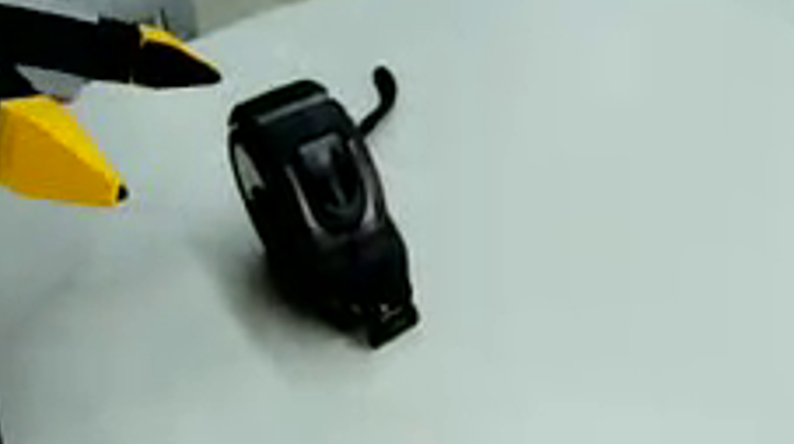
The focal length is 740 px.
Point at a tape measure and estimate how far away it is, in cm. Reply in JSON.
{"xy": [327, 201], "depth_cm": 27.2}
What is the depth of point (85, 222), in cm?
37.8
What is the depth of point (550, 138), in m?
0.412
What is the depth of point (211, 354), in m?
0.284
